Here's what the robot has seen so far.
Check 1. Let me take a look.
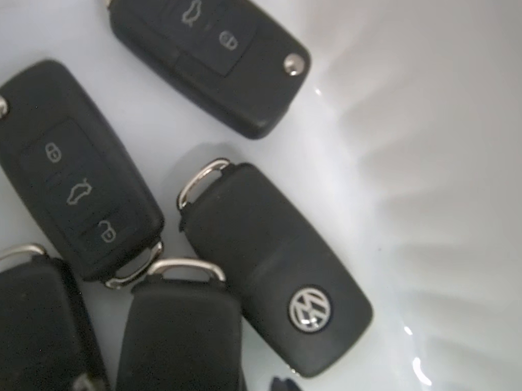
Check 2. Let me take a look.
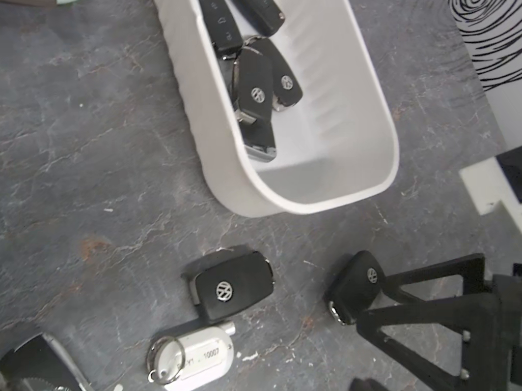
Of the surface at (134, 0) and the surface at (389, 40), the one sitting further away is the surface at (389, 40).
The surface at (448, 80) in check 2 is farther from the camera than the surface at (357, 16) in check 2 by 95 millimetres.
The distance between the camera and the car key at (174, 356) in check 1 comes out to 88 millimetres.
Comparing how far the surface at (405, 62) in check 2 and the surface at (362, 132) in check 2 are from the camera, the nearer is the surface at (362, 132) in check 2.
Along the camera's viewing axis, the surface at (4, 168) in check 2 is 178 millimetres out.
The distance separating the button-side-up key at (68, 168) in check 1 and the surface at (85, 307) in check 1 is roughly 42 millimetres.
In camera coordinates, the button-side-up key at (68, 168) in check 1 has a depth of 91 millimetres.
